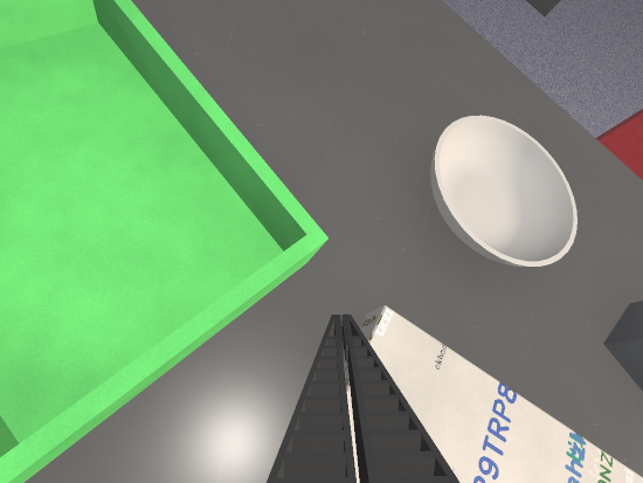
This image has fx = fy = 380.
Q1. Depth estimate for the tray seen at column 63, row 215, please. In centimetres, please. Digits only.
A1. 16.5

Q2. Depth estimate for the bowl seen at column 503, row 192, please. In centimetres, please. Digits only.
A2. 25.0

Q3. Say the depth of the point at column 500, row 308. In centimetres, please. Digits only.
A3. 22.1

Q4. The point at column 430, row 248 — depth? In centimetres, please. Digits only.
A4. 22.1

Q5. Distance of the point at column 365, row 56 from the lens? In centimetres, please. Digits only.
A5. 26.2

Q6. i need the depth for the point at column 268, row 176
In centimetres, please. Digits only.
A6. 16.4

